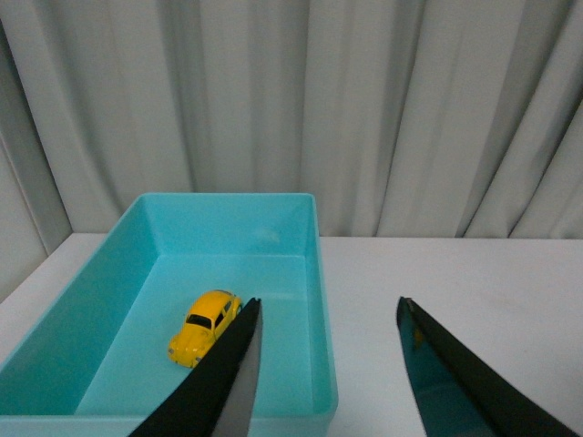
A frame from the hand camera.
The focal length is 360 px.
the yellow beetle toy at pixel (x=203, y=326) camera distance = 0.39m.
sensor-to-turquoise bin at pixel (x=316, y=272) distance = 0.38m.
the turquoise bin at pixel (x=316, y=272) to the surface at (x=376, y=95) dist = 0.25m.
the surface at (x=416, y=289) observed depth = 0.50m.
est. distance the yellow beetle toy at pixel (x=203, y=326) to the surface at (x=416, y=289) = 0.29m.
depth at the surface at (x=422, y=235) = 0.60m.
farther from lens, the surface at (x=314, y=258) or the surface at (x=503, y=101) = The surface at (x=503, y=101).
